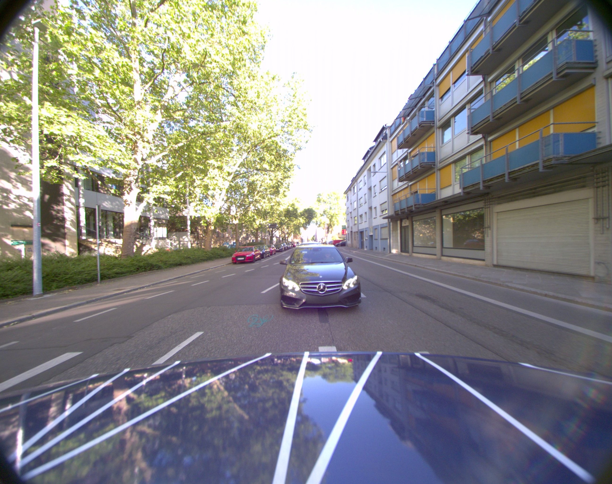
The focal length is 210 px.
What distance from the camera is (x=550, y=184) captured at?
7.68 meters

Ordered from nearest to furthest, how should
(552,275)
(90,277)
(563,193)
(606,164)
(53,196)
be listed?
(606,164) < (563,193) < (552,275) < (90,277) < (53,196)

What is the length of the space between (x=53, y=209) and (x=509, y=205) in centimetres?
2590

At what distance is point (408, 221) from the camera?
61.9ft

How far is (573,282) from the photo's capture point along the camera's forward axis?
7075 mm

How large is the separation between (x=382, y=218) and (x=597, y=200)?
19062 mm

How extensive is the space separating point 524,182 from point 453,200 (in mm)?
3567

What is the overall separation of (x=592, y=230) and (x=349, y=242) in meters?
40.3

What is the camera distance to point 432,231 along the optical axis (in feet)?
59.4

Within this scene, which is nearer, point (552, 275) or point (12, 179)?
point (552, 275)

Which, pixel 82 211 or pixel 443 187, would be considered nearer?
pixel 443 187

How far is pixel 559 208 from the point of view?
750 cm

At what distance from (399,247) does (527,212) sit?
12.0m

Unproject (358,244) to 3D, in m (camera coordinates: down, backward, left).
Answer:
(0.10, -39.92, -9.46)

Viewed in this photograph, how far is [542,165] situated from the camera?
21.7ft

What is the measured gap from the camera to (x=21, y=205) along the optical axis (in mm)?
12518

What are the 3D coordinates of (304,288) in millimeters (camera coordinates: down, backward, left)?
(892, -4387, 60)

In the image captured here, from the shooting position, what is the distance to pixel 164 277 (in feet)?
36.9

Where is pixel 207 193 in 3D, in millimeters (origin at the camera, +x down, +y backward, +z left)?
(-4011, -17000, 7922)

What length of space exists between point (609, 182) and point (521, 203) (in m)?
2.60

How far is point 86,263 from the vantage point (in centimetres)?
1002

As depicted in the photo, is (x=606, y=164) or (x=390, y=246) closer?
(x=606, y=164)

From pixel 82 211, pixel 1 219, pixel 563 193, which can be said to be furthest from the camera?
pixel 82 211
